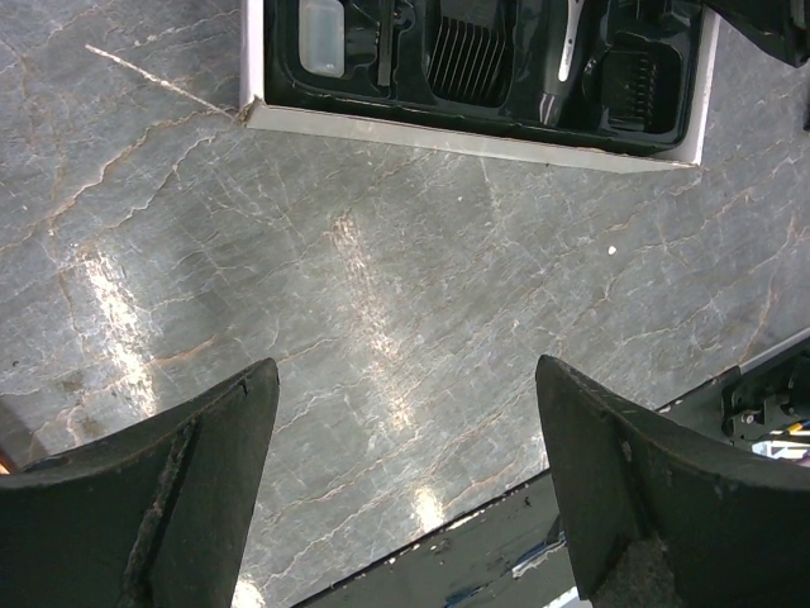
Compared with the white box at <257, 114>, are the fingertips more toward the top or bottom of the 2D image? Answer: bottom
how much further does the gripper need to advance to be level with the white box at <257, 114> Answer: 13.1 centimeters
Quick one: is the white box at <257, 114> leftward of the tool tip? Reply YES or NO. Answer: YES
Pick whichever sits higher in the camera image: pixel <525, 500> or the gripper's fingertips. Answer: the gripper's fingertips
